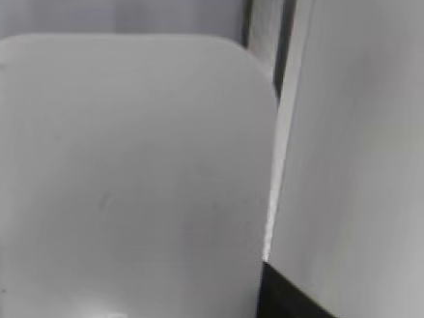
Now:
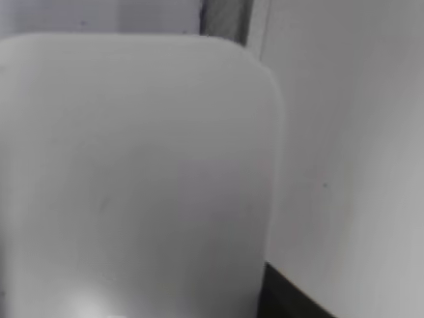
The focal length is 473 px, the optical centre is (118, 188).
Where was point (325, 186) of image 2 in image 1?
out of view
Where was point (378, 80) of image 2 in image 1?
out of view
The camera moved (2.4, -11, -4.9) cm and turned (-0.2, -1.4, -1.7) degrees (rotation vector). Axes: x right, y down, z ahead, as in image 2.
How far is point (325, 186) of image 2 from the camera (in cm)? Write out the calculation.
Same point in image 1: out of view, so can't triangulate
Depth ≈ 17.3 cm
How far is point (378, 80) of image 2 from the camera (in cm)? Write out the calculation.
Same point in image 1: out of view, so can't triangulate
Depth ≈ 15.6 cm
